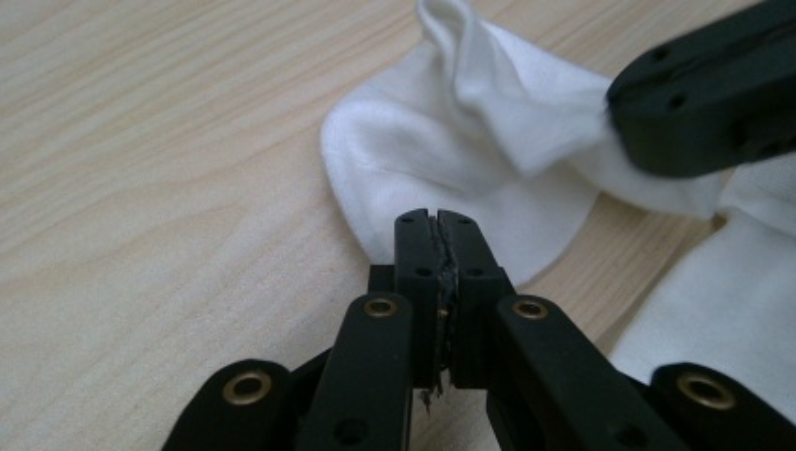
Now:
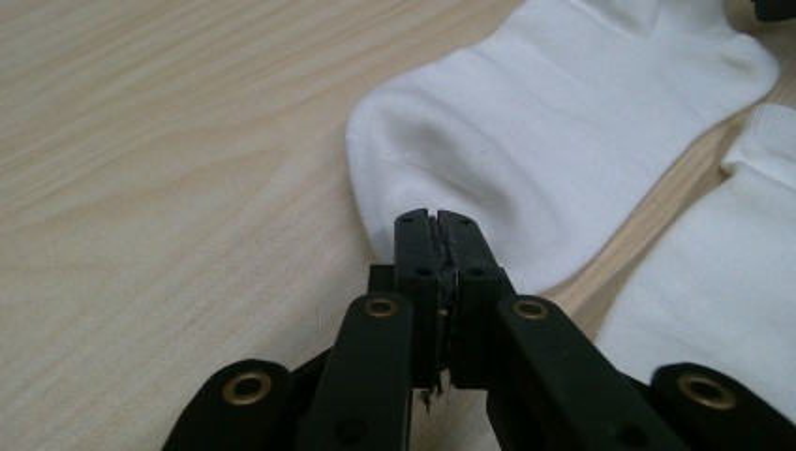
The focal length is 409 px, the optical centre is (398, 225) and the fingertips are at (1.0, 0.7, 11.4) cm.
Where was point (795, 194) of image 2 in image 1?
[793, 241]
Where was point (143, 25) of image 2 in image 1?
[98, 69]
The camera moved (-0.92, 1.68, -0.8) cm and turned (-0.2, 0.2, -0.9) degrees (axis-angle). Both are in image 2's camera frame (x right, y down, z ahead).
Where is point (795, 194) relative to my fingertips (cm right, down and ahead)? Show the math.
In image 1: (793, 241)
Lens distortion: small
With the camera's turn undone = (793, 241) rotated by (0.2, -0.2, 0.9) degrees = (790, 246)
Parallax in y = 246 - 194 = 52 px
Pixels from centre = 246 - 225 = 21 px
Depth = (focal length * move down - pixels from centre * move ahead) / parallax = (409 * 1.68 - 21 * (-0.8)) / 52 = (687.12 - (-16.8)) / 52 = 703.92 / 52 = 13.5 cm
Right of the camera = (x - centre x) * depth / focal length = (795 - 398) * 13.5 / 409 = 13.1 cm
Down from the camera = (y - centre y) * depth / focal length = (194 - 225) * 13.5 / 409 = -1.0 cm
Offset = (right, down, depth) - fingertips = (13.1, -1.0, 13.5) - (1.0, 0.7, 11.4) = (12.1, -1.7, 2.1) cm
Is that point where the fingertips would close? no
